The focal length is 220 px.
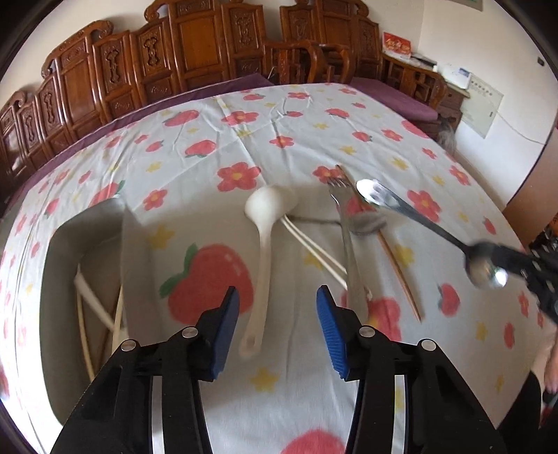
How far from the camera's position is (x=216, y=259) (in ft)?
0.613

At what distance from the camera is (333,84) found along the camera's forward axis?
50.7 cm

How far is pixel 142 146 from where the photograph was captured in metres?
0.312

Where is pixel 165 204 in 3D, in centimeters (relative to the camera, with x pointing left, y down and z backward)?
(13.3, -3.9, -22.6)

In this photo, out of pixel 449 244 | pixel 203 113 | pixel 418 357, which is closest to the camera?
pixel 418 357

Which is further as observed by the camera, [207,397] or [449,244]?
[449,244]

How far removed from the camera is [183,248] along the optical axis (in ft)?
0.633

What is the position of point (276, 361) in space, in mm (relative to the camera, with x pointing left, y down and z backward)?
(2, 91, -139)

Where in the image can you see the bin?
(87,237)

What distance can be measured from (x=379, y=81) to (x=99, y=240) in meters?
1.519

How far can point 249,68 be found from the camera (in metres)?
0.859

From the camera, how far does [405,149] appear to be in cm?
30.5

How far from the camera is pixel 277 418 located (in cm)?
11.3

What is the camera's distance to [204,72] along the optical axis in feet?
2.616

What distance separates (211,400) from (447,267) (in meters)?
0.256

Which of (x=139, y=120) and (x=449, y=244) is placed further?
(x=139, y=120)

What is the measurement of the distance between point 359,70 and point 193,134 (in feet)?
4.248

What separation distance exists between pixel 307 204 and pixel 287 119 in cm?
21.1
